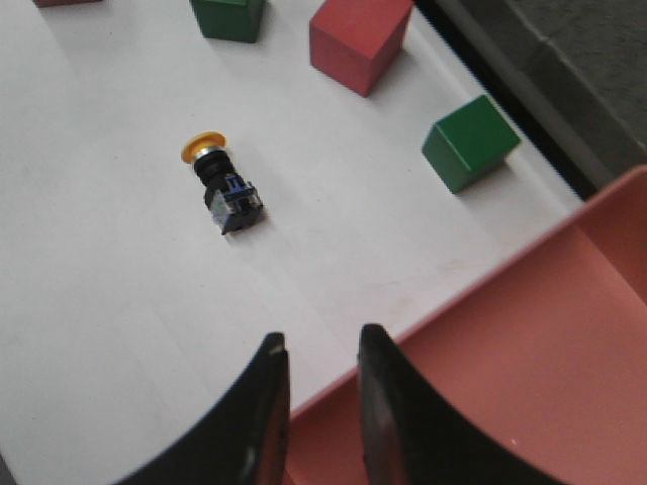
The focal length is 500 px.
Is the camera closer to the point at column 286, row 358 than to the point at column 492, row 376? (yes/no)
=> Yes.
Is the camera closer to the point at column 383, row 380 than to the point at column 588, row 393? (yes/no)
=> Yes.
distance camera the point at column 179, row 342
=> About 38.8 cm.
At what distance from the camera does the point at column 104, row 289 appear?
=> About 39.6 cm.
